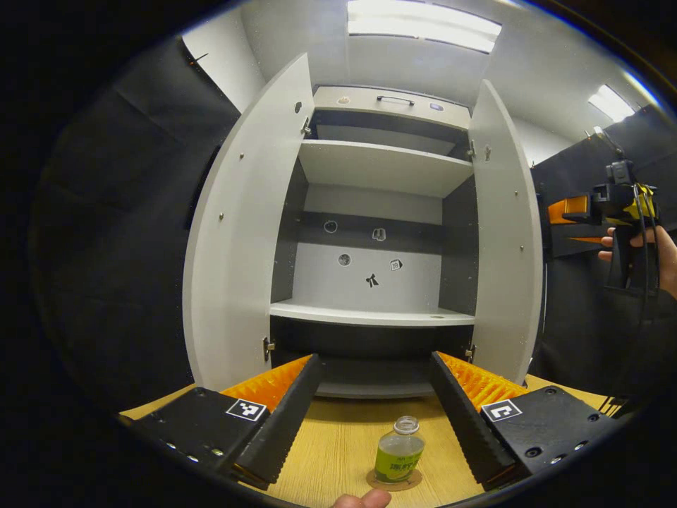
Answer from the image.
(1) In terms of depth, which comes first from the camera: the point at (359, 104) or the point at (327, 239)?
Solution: The point at (359, 104)
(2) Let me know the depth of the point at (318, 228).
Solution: 722 mm
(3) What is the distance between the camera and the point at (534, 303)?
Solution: 256 mm
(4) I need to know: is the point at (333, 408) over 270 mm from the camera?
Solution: Yes
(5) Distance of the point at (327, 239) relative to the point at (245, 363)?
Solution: 500 mm
